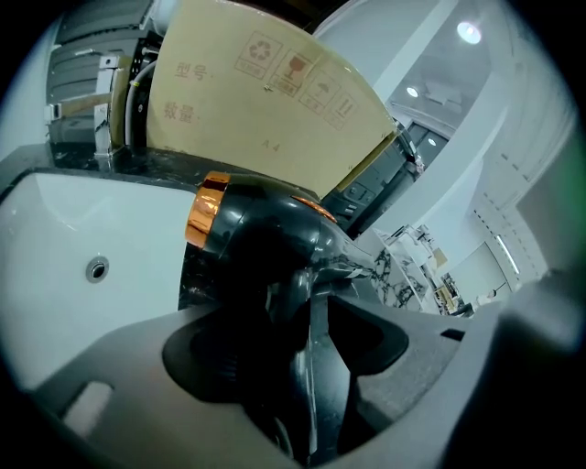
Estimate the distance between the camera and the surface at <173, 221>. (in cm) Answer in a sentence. The camera's distance to the surface at <173, 221> comes out to 14.0 cm.
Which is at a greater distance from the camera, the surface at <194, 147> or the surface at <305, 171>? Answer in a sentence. Between the surface at <194, 147> and the surface at <305, 171>, the object deeper in the scene is the surface at <305, 171>.
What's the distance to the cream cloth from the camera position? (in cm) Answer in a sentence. I can't tell, because I don't see any cream cloth.
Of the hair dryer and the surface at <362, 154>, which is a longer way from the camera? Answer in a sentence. Out of the hair dryer and the surface at <362, 154>, the one further from the camera is the surface at <362, 154>.
